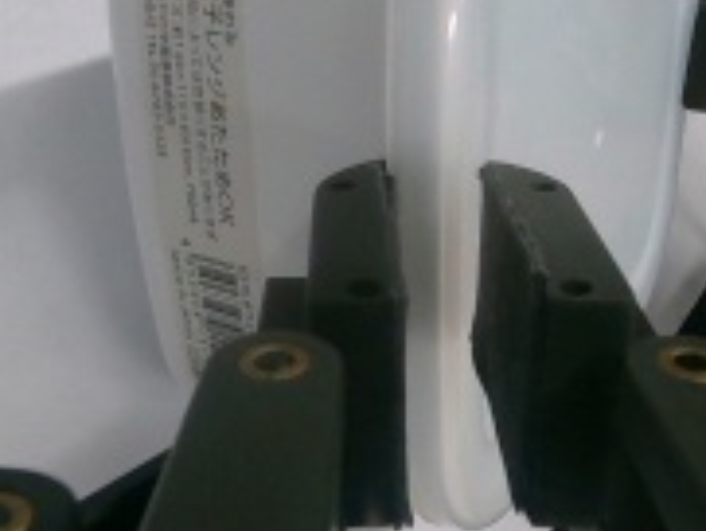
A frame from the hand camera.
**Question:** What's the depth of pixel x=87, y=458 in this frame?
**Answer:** 155 millimetres

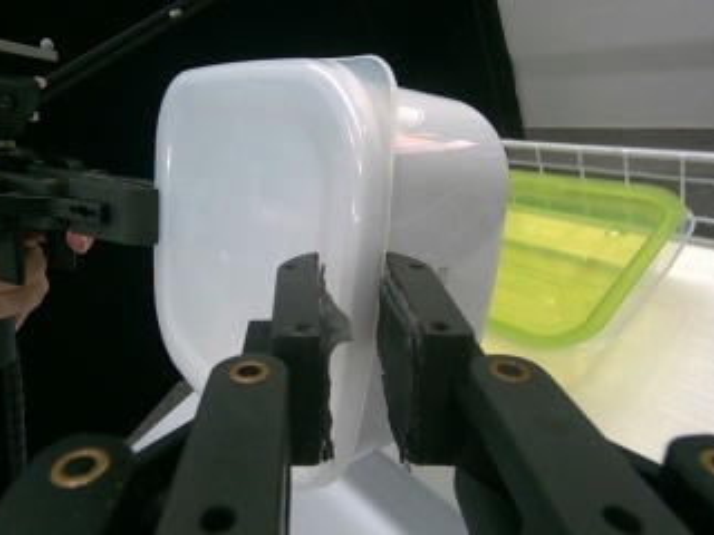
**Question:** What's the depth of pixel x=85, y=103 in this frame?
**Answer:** 968 millimetres

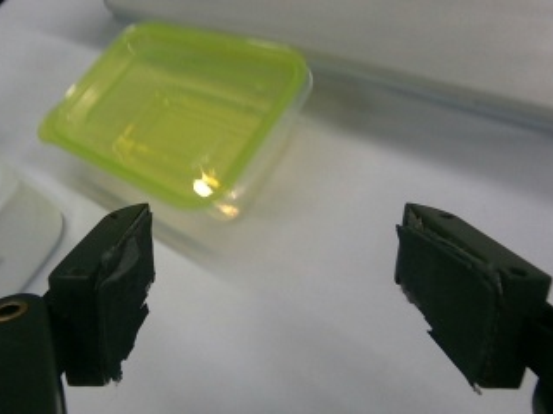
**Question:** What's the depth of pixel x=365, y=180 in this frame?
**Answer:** 219 millimetres

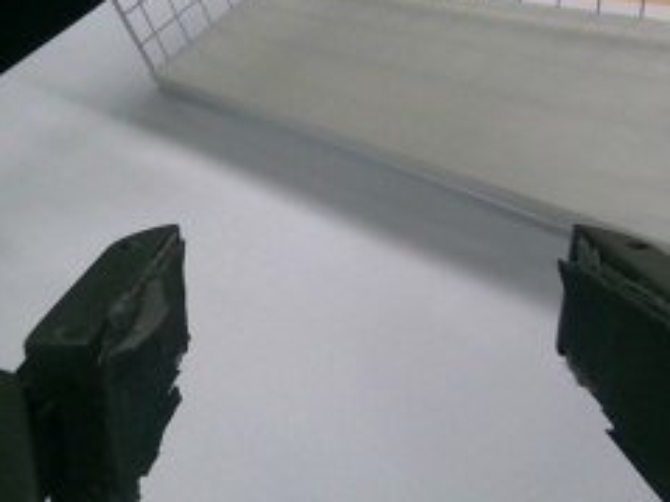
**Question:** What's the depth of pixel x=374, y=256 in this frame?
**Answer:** 311 millimetres

